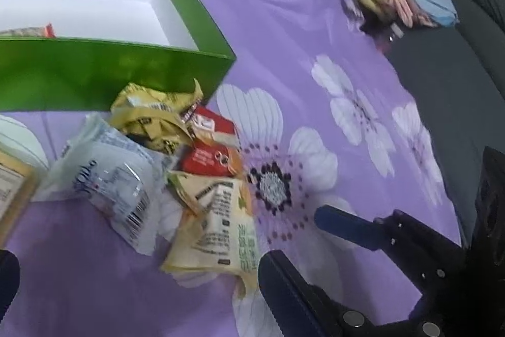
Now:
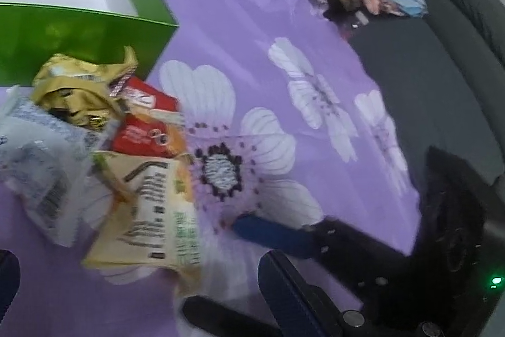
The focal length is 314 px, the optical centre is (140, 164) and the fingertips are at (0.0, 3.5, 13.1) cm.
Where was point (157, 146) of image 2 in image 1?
[220, 167]
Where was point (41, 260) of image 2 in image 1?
[121, 266]
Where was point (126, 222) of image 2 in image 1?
[197, 233]
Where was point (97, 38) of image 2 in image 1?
[163, 69]
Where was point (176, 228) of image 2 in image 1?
[239, 238]
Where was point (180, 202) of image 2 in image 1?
[242, 216]
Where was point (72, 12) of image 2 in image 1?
[141, 46]
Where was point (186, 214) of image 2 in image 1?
[247, 226]
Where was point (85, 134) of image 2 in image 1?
[162, 157]
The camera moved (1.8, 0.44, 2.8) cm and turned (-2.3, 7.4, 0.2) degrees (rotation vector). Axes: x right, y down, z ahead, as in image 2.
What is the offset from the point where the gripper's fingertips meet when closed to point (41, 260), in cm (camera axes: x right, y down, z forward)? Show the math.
Match in image 1: (121, 266)
Lens distortion: too large to triangulate
Depth by eye ≈ 15.6 cm
Right of the camera ≈ -5.2 cm
Down from the camera ≈ 5.1 cm
From the fingertips = (right, down, depth) - fingertips = (-5.2, 5.1, 15.6) - (0.0, 3.5, 13.1) = (-5.2, 1.6, 2.5) cm
Would the fingertips close on that exact spot? no
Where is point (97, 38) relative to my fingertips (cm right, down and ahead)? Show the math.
Match in image 1: (163, 69)
Lens distortion: too large to triangulate
Depth by eye ≈ 19.5 cm
Right of the camera ≈ -2.8 cm
Down from the camera ≈ -8.3 cm
From the fingertips = (right, down, depth) - fingertips = (-2.8, -8.3, 19.5) - (0.0, 3.5, 13.1) = (-2.8, -11.8, 6.4) cm
Would the fingertips close on that exact spot? no
